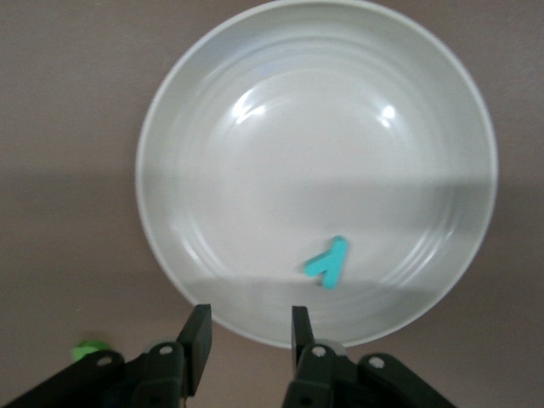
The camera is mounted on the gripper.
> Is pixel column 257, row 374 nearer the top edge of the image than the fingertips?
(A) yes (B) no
(B)
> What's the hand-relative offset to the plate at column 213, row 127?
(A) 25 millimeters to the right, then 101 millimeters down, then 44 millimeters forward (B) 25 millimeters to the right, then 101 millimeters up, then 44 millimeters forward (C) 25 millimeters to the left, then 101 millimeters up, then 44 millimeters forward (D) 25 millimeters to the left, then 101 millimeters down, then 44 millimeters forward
(C)
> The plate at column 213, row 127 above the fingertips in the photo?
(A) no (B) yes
(B)
